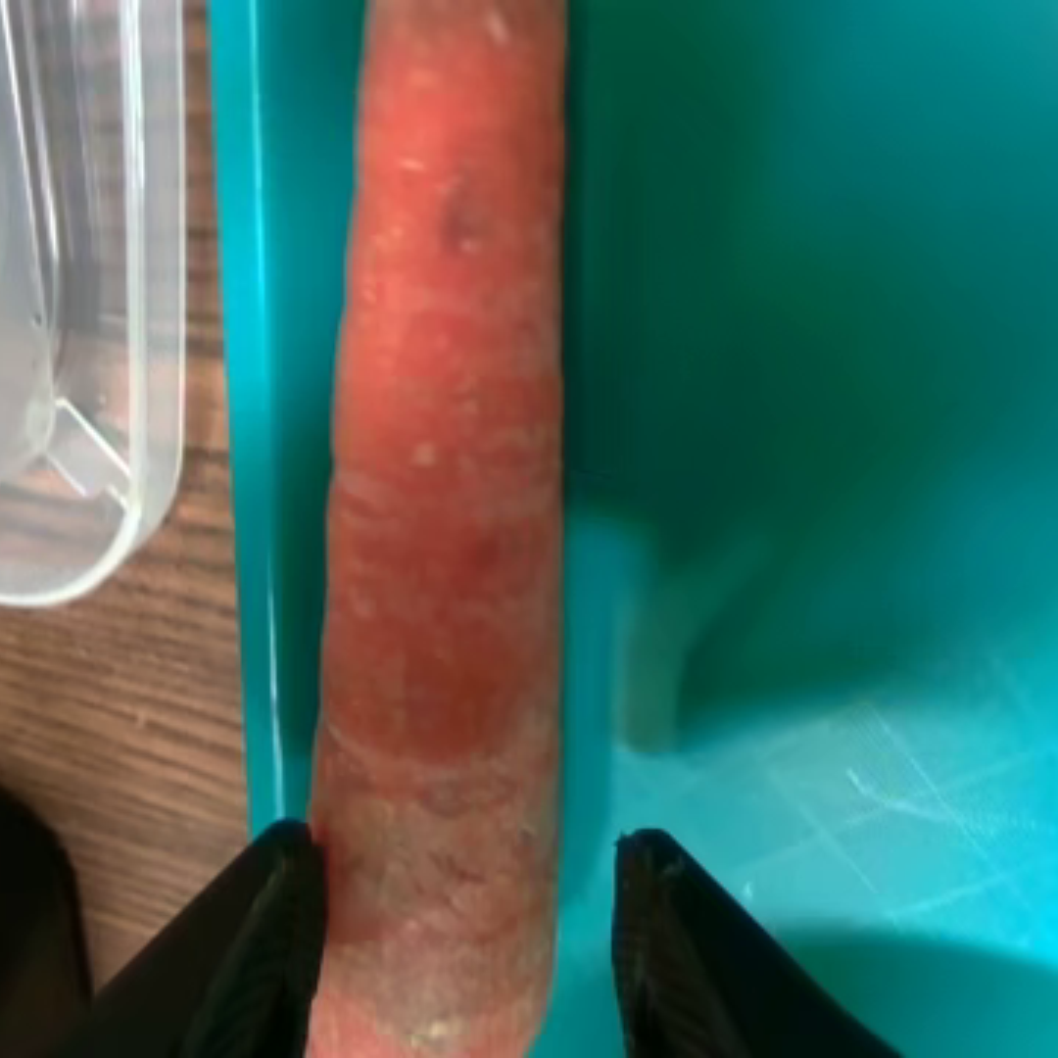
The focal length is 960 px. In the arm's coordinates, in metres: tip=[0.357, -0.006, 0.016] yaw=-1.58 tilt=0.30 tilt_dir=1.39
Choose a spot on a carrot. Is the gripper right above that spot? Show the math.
Carrot: at (442, 662)
Spot straight below the gripper: (464, 869)
Offset right in the image: about 0.000 m
Offset up in the image: about 0.026 m
Image right, in the arm's axes = (cos(yaw), sin(yaw)) = (cos(-1.58), sin(-1.58)) = (-0.009, -1.000)
Image up, in the arm's axes = (-sin(yaw), cos(yaw)) = (1.000, -0.009)
Move = offset right * image right + offset up * image up = 0.000 * (-0.009, -1.000) + 0.026 * (1.000, -0.009) = (0.026, 0.000) m
New position = tip + move = (0.357, -0.006) + (0.026, 0.000) = (0.383, -0.006) m
Length of the move = sqrt(0.026^2 + 0.000^2) = 0.026 m
Lined up (within 0.02 m)? 0.026 >= 0.02, so no
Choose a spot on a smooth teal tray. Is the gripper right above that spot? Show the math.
Smooth teal tray: at (988, 236)
Spot straight below the gripper: (464, 869)
Offset right in the image: about 0.038 m
Offset up in the image: about 0.061 m
Image right, in the arm's axes = (cos(yaw), sin(yaw)) = (cos(-1.58), sin(-1.58)) = (-0.009, -1.000)
Image up, in the arm's axes = (-sin(yaw), cos(yaw)) = (1.000, -0.009)
Move = offset right * image right + offset up * image up = 0.038 * (-0.009, -1.000) + 0.061 * (1.000, -0.009) = (0.061, -0.039) m
New position = tip + move = (0.357, -0.006) + (0.061, -0.039) = (0.418, -0.045) m
Length of the move = sqrt(0.061^2 + (-0.039)^2) = 0.072 m
Lined up (within 0.02 m)? 0.072 >= 0.02, so no
